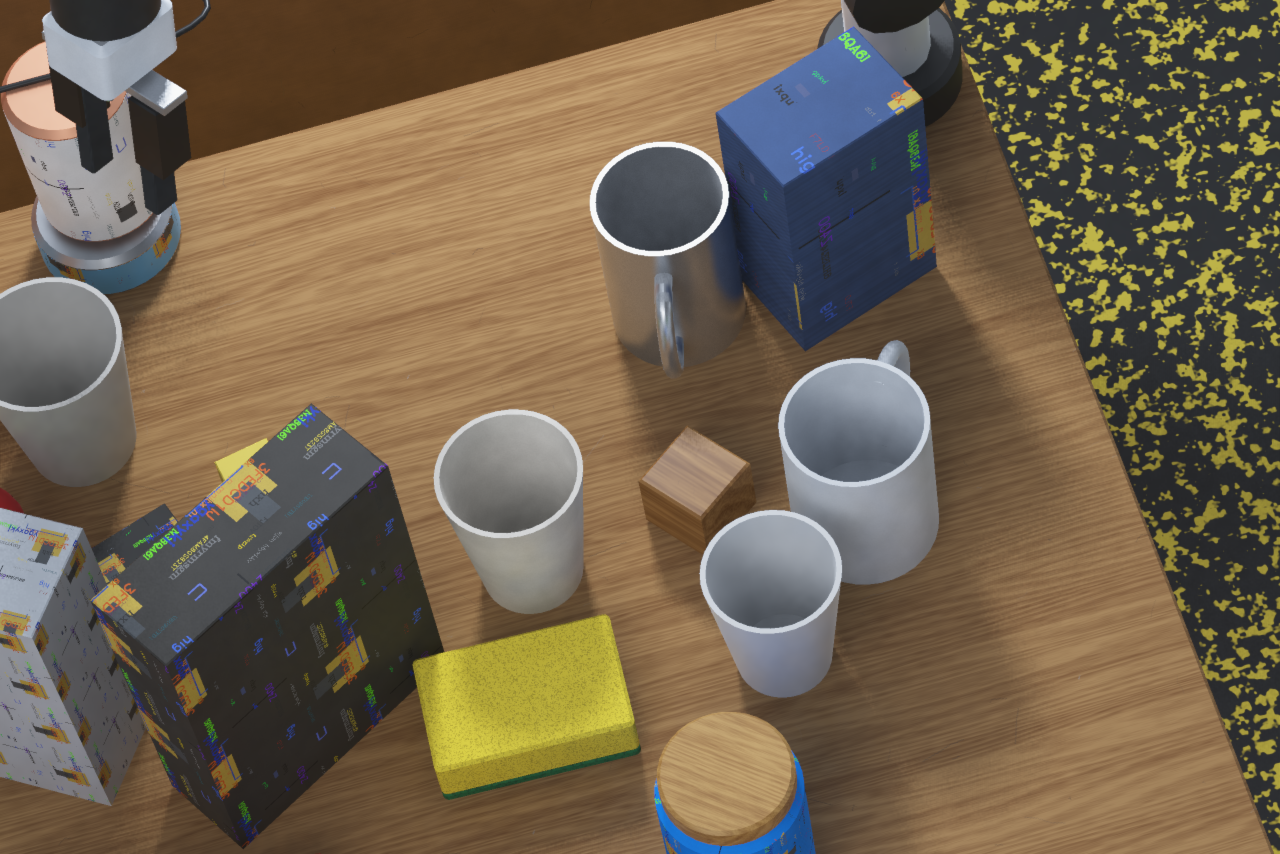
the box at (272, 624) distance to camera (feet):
7.0
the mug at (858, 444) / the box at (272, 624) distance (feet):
1.2
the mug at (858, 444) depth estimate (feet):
7.7
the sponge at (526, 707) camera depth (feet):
7.4
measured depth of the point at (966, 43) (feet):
11.3
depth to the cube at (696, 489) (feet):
7.5
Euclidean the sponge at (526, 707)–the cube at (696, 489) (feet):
0.5
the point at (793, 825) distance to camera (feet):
6.9
